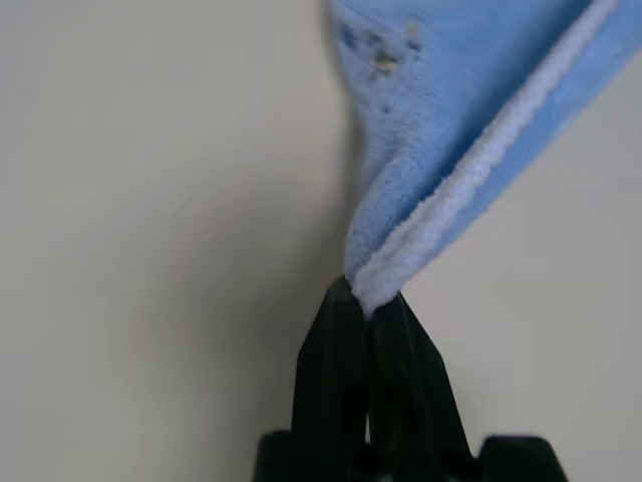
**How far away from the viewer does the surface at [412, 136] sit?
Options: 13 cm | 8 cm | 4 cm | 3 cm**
13 cm

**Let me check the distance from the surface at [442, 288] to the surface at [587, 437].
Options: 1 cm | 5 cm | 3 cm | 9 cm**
9 cm

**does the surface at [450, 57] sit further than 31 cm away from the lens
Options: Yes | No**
No

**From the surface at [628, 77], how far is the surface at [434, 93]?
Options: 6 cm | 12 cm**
12 cm

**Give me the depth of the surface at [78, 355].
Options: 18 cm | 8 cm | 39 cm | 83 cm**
18 cm

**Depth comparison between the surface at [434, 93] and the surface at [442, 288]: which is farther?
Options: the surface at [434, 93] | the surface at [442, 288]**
the surface at [442, 288]

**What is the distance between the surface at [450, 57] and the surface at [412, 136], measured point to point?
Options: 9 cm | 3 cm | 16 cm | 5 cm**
3 cm

